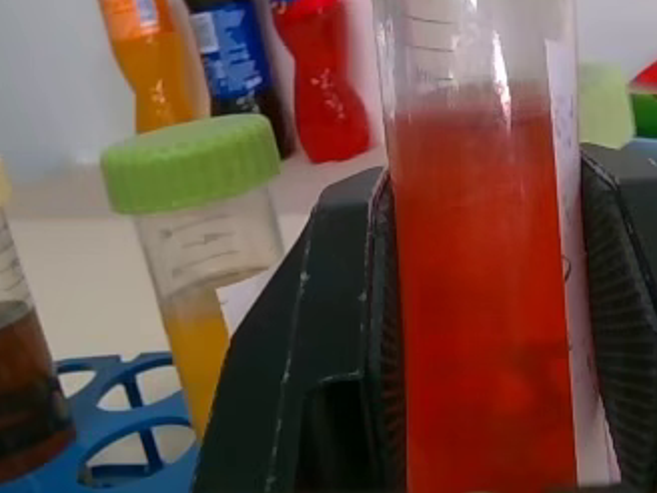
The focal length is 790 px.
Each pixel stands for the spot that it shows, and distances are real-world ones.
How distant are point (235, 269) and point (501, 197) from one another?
7.6 centimetres

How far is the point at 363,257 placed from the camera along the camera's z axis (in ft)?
0.27

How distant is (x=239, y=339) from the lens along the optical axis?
0.07 metres

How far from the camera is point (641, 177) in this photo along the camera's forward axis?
0.09m

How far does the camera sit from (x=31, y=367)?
191mm

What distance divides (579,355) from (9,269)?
0.14 meters

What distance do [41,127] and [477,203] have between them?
0.90m

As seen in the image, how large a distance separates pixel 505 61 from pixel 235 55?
2.025 feet

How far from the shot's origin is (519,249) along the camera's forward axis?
0.09 metres

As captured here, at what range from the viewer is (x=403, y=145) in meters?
0.10

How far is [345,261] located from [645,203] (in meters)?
0.03

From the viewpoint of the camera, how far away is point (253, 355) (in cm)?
7.2

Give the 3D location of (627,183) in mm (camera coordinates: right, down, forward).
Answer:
(34, -7, 87)

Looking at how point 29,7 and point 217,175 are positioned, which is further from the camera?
point 29,7

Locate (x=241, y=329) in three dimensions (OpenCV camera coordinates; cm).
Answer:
(-0.8, 0.8, 7.5)

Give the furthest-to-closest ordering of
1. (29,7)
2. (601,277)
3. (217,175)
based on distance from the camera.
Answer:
(29,7), (217,175), (601,277)

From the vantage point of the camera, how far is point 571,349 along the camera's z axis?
9.2cm

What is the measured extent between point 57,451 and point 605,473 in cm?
14.0

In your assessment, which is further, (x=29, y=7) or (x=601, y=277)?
(x=29, y=7)

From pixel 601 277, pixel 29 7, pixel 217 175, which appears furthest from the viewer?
pixel 29 7

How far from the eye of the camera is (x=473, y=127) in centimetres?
8.8

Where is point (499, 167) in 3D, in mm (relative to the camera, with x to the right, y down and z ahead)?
(19, -9, 88)
